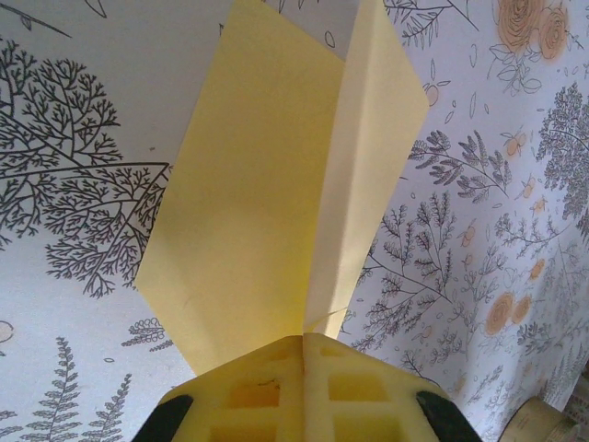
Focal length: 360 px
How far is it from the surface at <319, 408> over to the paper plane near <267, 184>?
The distance is about 0.088 m.
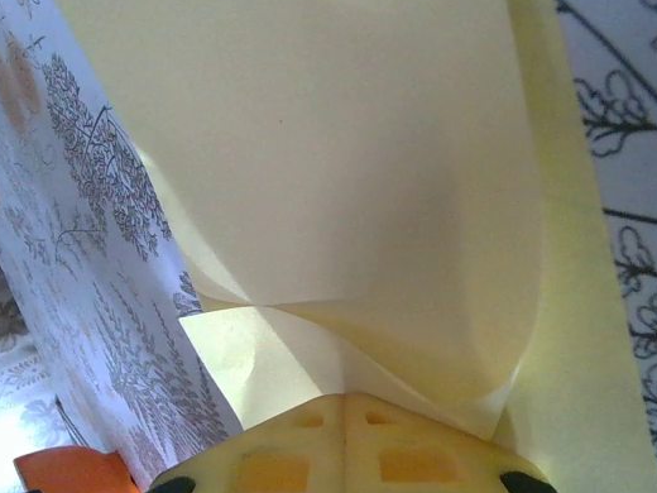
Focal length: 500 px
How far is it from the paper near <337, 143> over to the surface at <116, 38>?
The distance is about 0.072 m.
